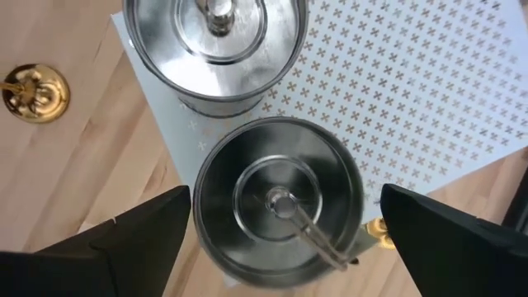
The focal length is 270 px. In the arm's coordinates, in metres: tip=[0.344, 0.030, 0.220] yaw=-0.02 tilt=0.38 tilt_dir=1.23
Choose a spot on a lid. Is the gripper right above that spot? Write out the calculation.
Lid: pixel (217, 45)
Going straight down, the gripper lands at: (259, 174)
Offset right in the picture ~ -0.028 m
Offset up in the picture ~ 0.064 m
Picture right, in the arm's axes = (cos(yaw), sin(yaw)) = (cos(-0.02), sin(-0.02)) = (1.000, -0.020)
Picture up, in the arm's axes = (-sin(yaw), cos(yaw)) = (0.020, 1.000)
Move = offset right * picture right + offset up * picture up = -0.028 * (1.000, -0.020) + 0.064 * (0.020, 1.000) = (-0.027, 0.065) m
Goal = tip + move = (0.344, 0.030) + (-0.027, 0.065) = (0.317, 0.095) m
Length of the move = sqrt((-0.027)**2 + 0.065**2) = 0.070 m
Lined up (within 0.02 m)? 0.070 >= 0.02, so no
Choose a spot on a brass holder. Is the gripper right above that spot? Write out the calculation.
Brass holder: pixel (35, 90)
Going straight down, the gripper lands at: (259, 174)
Offset right in the picture ~ -0.236 m
Offset up in the picture ~ 0.083 m
Picture right, in the arm's axes = (cos(yaw), sin(yaw)) = (cos(-0.02), sin(-0.02)) = (1.000, -0.020)
Picture up, in the arm's axes = (-sin(yaw), cos(yaw)) = (0.020, 1.000)
Move = offset right * picture right + offset up * picture up = -0.236 * (1.000, -0.020) + 0.083 * (0.020, 1.000) = (-0.234, 0.088) m
Goal = tip + move = (0.344, 0.030) + (-0.234, 0.088) = (0.110, 0.118) m
Length of the move = sqrt((-0.234)**2 + 0.088**2) = 0.250 m
Lined up (within 0.02 m)? 0.250 >= 0.02, so no
